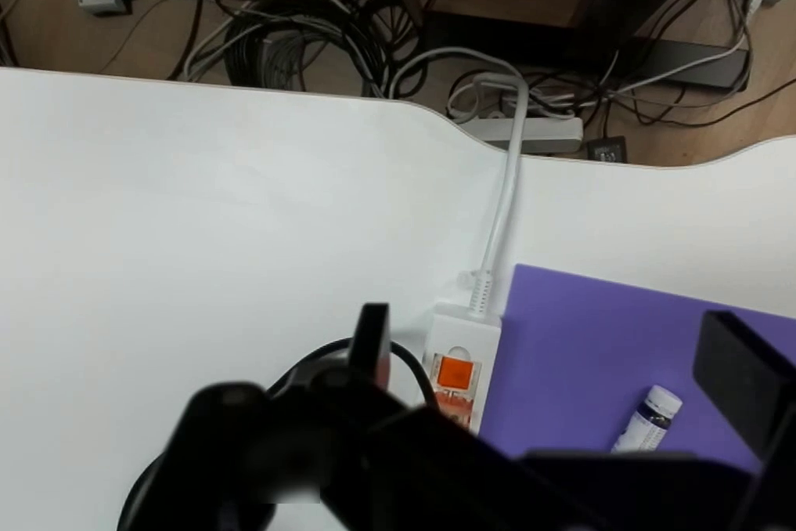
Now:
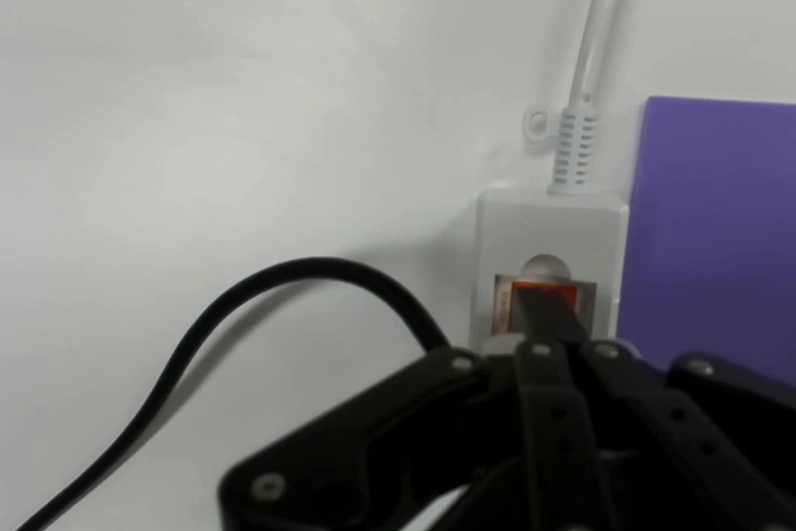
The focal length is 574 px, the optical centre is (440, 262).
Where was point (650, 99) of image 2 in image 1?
[517, 265]
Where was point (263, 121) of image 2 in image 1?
[325, 250]
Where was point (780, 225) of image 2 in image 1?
[581, 342]
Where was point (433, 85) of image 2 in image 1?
[412, 245]
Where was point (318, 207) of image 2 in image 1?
[345, 296]
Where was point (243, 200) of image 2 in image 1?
[308, 287]
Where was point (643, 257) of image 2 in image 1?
[509, 347]
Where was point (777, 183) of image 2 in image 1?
[580, 320]
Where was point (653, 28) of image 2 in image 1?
[524, 235]
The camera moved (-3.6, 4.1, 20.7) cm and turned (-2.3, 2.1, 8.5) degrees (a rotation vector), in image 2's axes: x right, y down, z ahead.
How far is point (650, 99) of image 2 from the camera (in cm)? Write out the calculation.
Match in image 1: (517, 265)
Lens distortion: small
Without the rotation = (517, 265) rotated by (2.3, -2.1, -8.5) degrees = (494, 232)
Parallax in x = 494 - 650 = -156 px
Pixels from centre = 494 - 440 = 54 px
Depth = (focal length * move right - pixels from centre * move ahead) / parallax = (574 * (-3.6) - 54 * 20.7) / (-156) = (-2066.4 - 1117.8) / (-156) = -3184.2 / (-156) = 20.4 cm
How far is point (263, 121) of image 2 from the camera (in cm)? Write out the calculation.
Match in image 1: (325, 250)
Lens distortion: small
Without the rotation = (325, 250) rotated by (2.3, -2.1, -8.5) degrees = (301, 246)
Parallax in y = 246 - 121 = 125 px
Pixels from centre = 246 - 262 = -16 px
Depth = (focal length * move down - pixels from centre * move ahead) / parallax = (574 * 4.1 - (-16) * 20.7) / 125 = (2353.4 - (-331.2)) / 125 = 2684.6 / 125 = 21.5 cm
